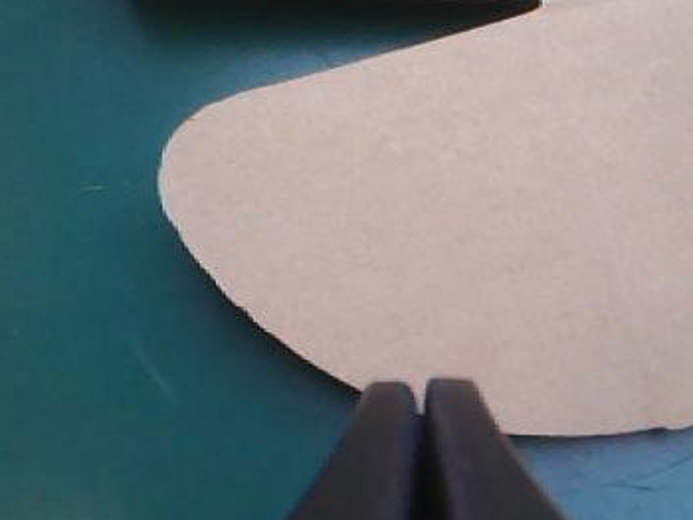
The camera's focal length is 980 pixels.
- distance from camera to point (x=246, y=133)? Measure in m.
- 0.227 m
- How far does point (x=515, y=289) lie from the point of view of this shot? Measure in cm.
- 21.4 cm
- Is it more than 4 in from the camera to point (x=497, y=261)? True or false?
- true
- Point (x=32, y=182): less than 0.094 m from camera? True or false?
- false
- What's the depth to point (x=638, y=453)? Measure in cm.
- 20.7 cm
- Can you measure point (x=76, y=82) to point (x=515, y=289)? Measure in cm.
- 11.5 cm
